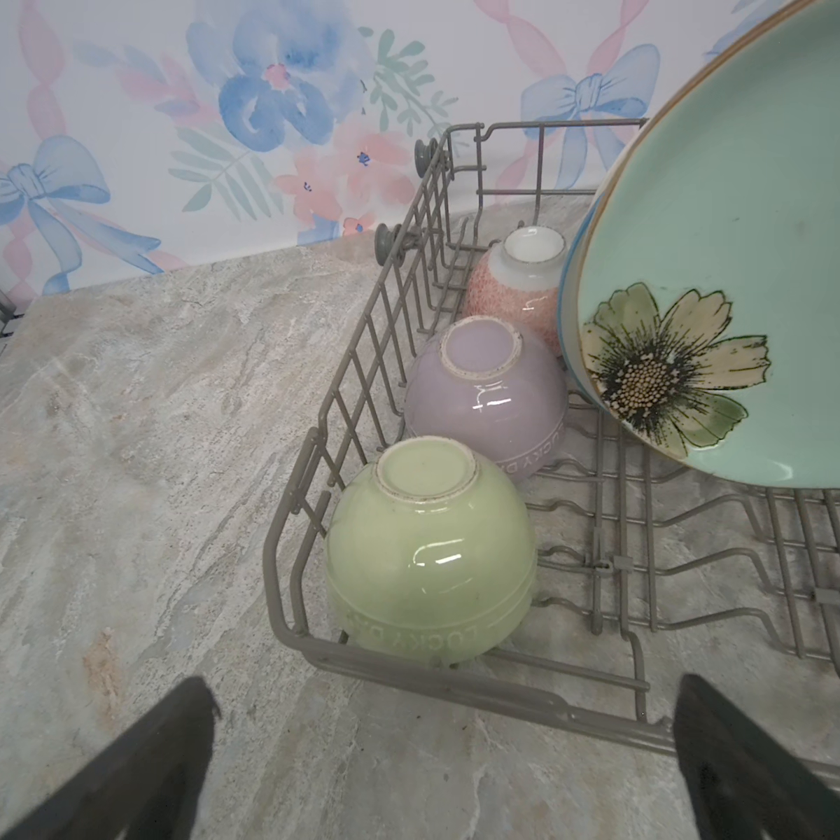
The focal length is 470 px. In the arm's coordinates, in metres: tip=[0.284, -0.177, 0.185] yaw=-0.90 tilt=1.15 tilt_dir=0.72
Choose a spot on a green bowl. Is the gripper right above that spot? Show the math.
Green bowl: pixel (430, 561)
Spot straight below the gripper: (476, 784)
Gap right in the image ≈ -0.013 m
Gap up in the image ≈ 0.069 m
Image right, in the arm's axes = (cos(yaw), sin(yaw)) = (cos(-0.90), sin(-0.90)) = (0.622, -0.783)
Image up, in the arm's axes = (-sin(yaw), cos(yaw)) = (0.783, 0.622)
Move = gap right · image right + gap up · image up = -0.013 · (0.622, -0.783) + 0.069 · (0.783, 0.622) = (0.046, 0.053) m
Goal = tip + move = (0.284, -0.177) + (0.046, 0.053) = (0.330, -0.124) m
Distance to move = √(0.046² + 0.053²) = 0.070 m
Lined up (within 0.02 m)? 0.070 ≥ 0.02, so no
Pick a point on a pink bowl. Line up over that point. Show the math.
Pink bowl: pixel (515, 291)
Spot straight below the gripper: (476, 784)
Gap right in the image ≈ 0.044 m
Gap up in the image ≈ 0.258 m
Image right, in the arm's axes = (cos(yaw), sin(yaw)) = (cos(-0.90), sin(-0.90)) = (0.622, -0.783)
Image up, in the arm's axes = (-sin(yaw), cos(yaw)) = (0.783, 0.622)
Move = gap right · image right + gap up · image up = 0.044 · (0.622, -0.783) + 0.258 · (0.783, 0.622) = (0.229, 0.126) m
Goal = tip + move = (0.284, -0.177) + (0.229, 0.126) = (0.513, -0.051) m
Distance to move = √(0.229² + 0.126²) = 0.261 m
Lined up already (within 0.02 m)? 0.261 ≥ 0.02, so no
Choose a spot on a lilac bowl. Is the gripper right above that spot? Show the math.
Lilac bowl: pixel (484, 400)
Spot straight below the gripper: (476, 784)
Gap right in the image ≈ 0.016 m
Gap up in the image ≈ 0.168 m
Image right, in the arm's axes = (cos(yaw), sin(yaw)) = (cos(-0.90), sin(-0.90)) = (0.622, -0.783)
Image up, in the arm's axes = (-sin(yaw), cos(yaw)) = (0.783, 0.622)
Move = gap right · image right + gap up · image up = 0.016 · (0.622, -0.783) + 0.168 · (0.783, 0.622) = (0.141, 0.092) m
Goal = tip + move = (0.284, -0.177) + (0.141, 0.092) = (0.425, -0.085) m
Distance to move = √(0.141² + 0.092²) = 0.168 m
Lined up (within 0.02 m)? 0.168 ≥ 0.02, so no
